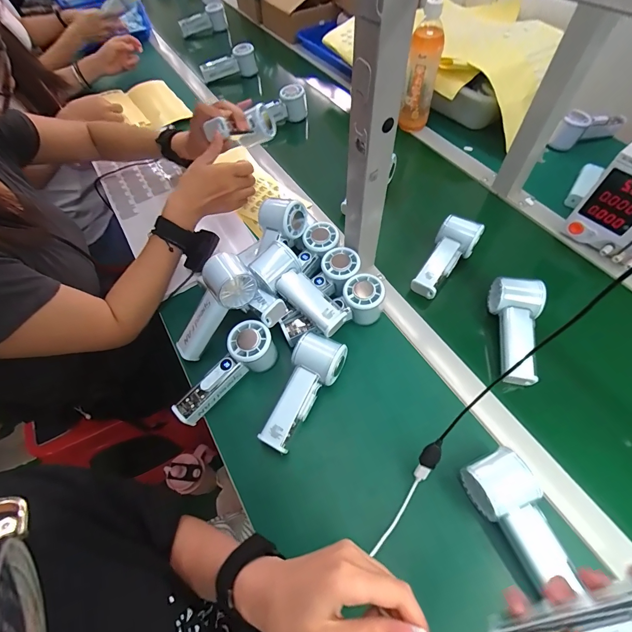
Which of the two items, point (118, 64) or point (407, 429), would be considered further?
point (118, 64)

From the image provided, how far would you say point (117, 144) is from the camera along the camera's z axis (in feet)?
2.113

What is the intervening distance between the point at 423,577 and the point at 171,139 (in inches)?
32.38

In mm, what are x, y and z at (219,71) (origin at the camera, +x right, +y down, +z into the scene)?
(-271, -688, 942)

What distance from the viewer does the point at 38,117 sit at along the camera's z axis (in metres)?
0.577

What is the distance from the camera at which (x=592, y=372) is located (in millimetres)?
701

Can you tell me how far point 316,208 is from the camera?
66.9 centimetres

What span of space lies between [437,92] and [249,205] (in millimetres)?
474

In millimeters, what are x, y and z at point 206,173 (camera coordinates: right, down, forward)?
(-167, -217, 511)

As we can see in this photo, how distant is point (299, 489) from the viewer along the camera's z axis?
40.4 cm

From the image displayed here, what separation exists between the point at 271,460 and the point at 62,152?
0.708 m

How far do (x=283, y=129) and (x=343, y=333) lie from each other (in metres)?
0.633

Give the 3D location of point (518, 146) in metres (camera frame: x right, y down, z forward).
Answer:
(0.349, -0.291, 0.580)

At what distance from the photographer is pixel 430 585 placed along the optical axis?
1.615 ft

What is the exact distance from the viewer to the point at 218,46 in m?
1.266

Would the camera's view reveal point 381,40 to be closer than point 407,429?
Yes

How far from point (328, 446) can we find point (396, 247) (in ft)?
2.079

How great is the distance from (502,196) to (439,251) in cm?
22.6

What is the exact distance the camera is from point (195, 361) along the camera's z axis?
0.478 meters

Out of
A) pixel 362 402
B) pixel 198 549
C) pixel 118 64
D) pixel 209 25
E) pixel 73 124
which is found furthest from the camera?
pixel 209 25

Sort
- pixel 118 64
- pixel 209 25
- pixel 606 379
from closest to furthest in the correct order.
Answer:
pixel 606 379, pixel 118 64, pixel 209 25

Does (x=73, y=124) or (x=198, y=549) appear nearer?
(x=198, y=549)

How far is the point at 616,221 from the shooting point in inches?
20.19
